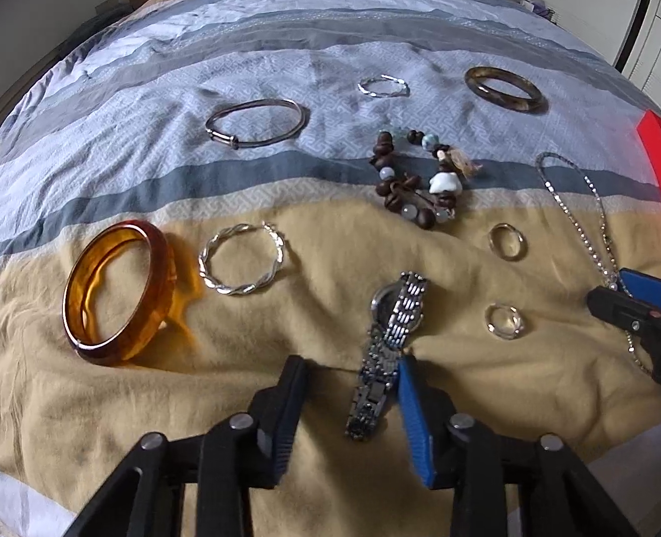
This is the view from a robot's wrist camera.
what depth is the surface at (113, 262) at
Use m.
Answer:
Maybe 0.136m.
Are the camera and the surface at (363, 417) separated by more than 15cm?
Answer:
No.
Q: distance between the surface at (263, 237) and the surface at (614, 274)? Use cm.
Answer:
Just about 20.0cm.
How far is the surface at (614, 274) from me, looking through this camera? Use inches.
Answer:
It's 4.9in away.
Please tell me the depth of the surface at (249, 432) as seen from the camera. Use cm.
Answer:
The depth is 7.0cm.
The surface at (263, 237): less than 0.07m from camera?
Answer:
No.
